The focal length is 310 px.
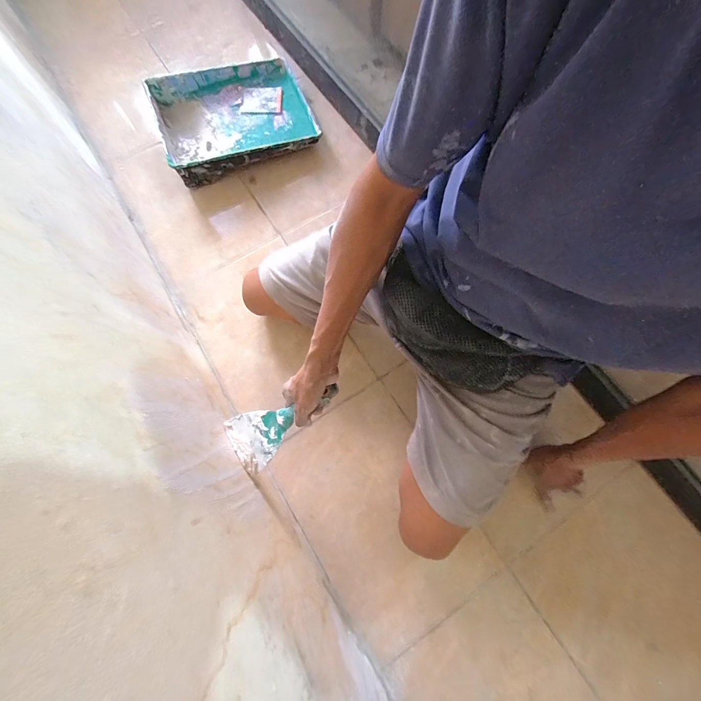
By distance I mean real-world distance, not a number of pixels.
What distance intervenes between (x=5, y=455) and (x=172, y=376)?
0.908 feet

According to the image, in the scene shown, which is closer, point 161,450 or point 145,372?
point 161,450

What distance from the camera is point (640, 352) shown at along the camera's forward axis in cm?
25.2

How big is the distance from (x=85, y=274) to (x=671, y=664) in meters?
1.069

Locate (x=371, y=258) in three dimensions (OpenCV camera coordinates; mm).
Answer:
(25, -107, 365)

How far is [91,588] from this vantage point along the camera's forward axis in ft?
0.602

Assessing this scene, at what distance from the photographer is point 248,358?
2.091 feet

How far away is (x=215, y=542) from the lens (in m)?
0.324

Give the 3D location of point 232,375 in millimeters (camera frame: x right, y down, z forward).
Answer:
(-235, 50, 627)

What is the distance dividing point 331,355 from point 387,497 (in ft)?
1.031

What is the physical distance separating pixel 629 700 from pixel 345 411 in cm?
62.5

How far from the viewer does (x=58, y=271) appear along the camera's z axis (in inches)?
13.50

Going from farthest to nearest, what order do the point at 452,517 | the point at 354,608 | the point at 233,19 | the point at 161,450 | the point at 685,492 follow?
1. the point at 233,19
2. the point at 685,492
3. the point at 354,608
4. the point at 452,517
5. the point at 161,450

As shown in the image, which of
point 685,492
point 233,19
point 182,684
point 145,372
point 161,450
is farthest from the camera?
point 233,19

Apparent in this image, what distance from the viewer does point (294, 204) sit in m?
0.738

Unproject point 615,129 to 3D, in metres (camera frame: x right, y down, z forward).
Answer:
(0.160, -0.133, 0.189)

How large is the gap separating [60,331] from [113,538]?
0.648ft

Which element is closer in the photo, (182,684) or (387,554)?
(182,684)

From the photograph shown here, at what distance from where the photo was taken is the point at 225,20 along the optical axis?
88.5cm

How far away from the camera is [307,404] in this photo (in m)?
0.439

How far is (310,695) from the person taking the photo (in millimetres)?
309

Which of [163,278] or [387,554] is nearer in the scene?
[387,554]

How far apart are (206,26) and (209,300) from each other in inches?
32.73
